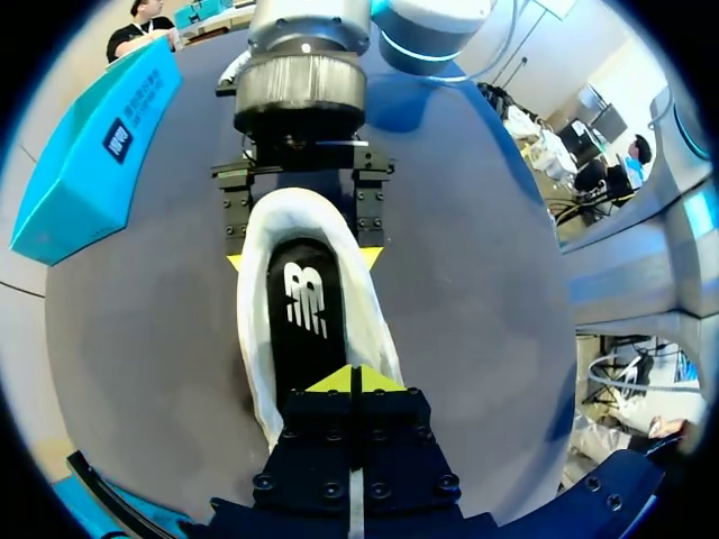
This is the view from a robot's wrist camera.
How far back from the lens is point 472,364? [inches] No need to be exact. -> Somewhere near 9 in.
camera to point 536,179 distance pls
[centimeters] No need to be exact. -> That's 142 cm.
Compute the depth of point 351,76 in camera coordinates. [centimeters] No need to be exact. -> Roughly 8 cm from the viewpoint.
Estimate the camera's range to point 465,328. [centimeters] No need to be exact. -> 23 cm.
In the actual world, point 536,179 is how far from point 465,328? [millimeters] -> About 1982 mm.
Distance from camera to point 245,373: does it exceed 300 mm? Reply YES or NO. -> NO.
